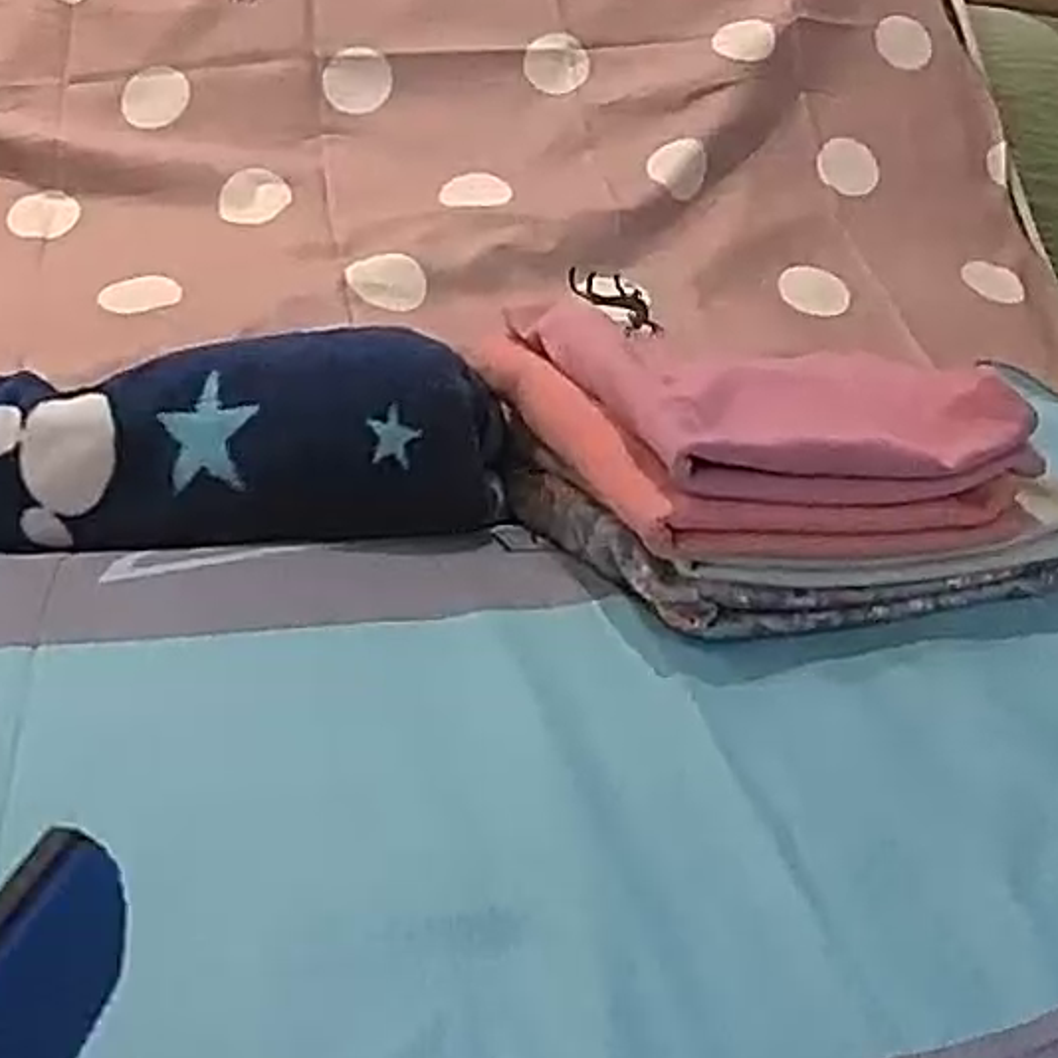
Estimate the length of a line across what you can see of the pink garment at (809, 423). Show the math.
Real span ≈ 19.9 cm
Endpoints: (580, 387), (1015, 457)
Span in pixels = √((1015 - 580)² + (457 - 387)²) = 441 px
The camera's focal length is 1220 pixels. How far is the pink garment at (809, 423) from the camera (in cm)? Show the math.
Distance = focal length · real span / span in pixels = 1220 · 19.9 / 441 = 55.1 cm
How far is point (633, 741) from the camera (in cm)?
41.7
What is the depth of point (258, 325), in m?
0.896
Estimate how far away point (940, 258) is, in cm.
118.0
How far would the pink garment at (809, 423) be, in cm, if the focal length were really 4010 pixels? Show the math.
Distance = focal length · real span / span in pixels = 4010 · 19.9 / 441 = 181.0 cm
